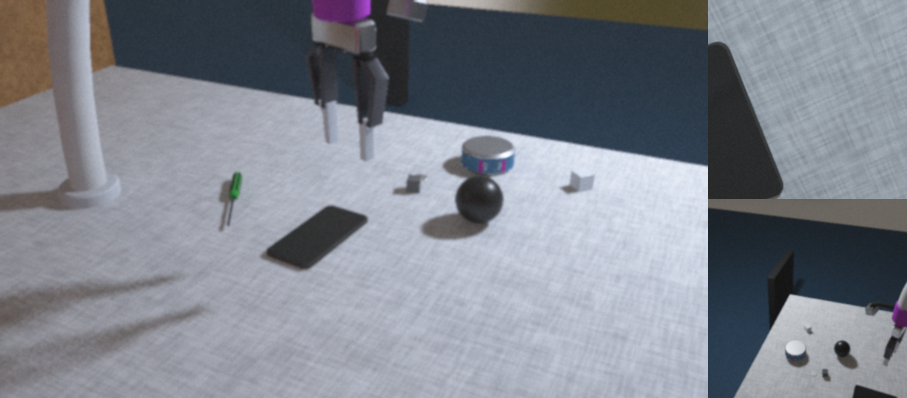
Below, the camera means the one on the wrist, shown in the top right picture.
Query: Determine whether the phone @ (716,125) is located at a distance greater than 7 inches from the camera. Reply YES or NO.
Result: YES
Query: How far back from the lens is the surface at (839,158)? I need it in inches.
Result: Somewhere near 12.3 inches.
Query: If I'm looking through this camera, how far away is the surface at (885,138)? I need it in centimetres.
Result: The depth is 31.1 centimetres.
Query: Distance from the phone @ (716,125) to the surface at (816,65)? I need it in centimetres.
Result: About 10.1 centimetres.
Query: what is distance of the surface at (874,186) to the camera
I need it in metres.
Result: Roughly 0.321 metres from the viewpoint.
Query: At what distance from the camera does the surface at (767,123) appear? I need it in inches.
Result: 11.8 inches, roughly.
